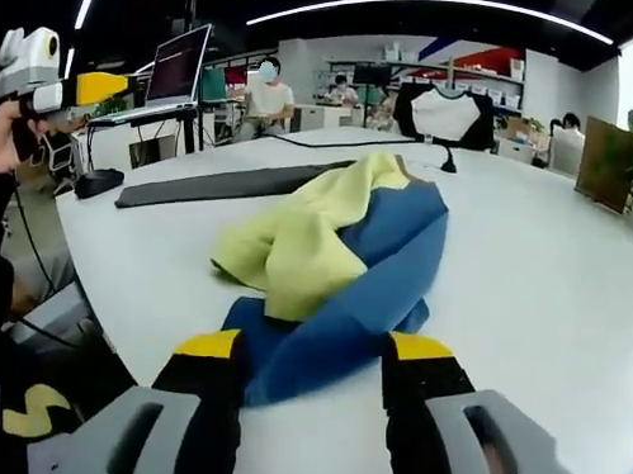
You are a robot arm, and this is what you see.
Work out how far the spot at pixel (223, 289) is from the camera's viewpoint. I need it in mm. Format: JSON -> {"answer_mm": 179}
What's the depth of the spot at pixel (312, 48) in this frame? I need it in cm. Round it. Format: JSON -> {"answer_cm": 512}
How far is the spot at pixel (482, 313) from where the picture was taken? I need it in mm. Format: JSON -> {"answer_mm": 161}
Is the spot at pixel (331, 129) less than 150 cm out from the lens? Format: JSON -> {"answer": true}
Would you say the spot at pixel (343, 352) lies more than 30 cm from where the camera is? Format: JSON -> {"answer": false}
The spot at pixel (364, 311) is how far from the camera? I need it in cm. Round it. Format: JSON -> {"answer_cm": 13}
